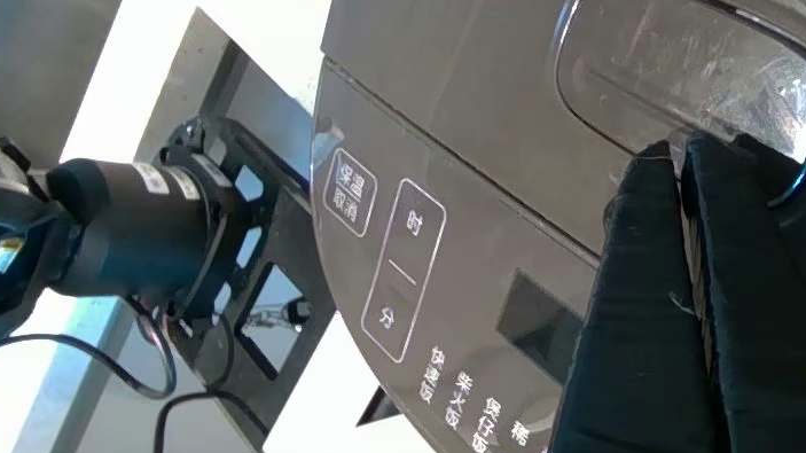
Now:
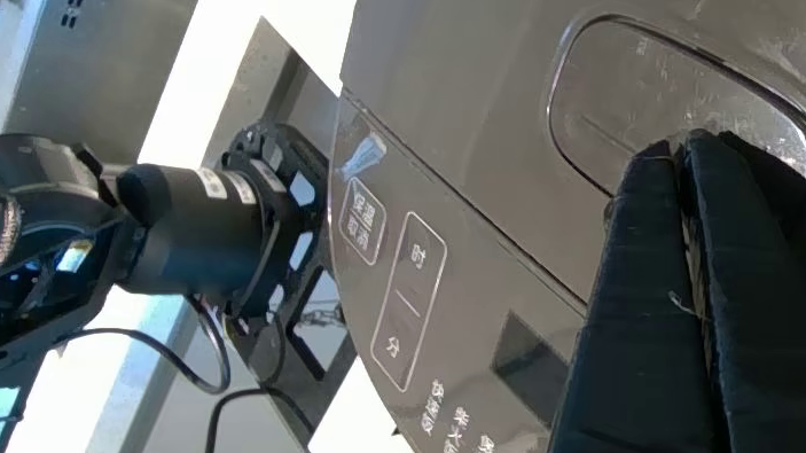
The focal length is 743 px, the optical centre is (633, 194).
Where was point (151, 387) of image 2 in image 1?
[80, 397]
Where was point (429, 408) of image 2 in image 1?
[428, 377]
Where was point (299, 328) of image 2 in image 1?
[247, 329]
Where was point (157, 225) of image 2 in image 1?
[94, 222]
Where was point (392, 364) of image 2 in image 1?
[386, 335]
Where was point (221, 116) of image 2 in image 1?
[154, 112]
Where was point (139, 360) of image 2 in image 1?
[65, 369]
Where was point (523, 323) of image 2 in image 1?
[532, 283]
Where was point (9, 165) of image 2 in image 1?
out of view
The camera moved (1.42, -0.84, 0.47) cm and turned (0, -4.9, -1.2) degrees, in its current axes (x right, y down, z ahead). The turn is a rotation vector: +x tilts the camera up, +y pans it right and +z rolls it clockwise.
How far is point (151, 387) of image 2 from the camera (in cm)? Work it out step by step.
Same point in image 1: (80, 397)
Lens distortion: too large to triangulate
Estimated depth ≈ 85.5 cm
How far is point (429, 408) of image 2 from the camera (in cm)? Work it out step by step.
Same point in image 1: (428, 377)
Lens distortion: small
Without the rotation = (428, 377) rotated by (0, 4.9, 1.2) degrees = (491, 370)
Disparity in x = 491 - 429 = 62 px
Pixels from centre = 491 - 633 = -142 px
Depth = (focal length × move right - pixels from centre × move ahead) / disparity = (743 × 1.42 - (-142) × 0.47) / 62 = (1055.06 - (-66.74)) / 62 = 1121.8 / 62 = 18.1 cm
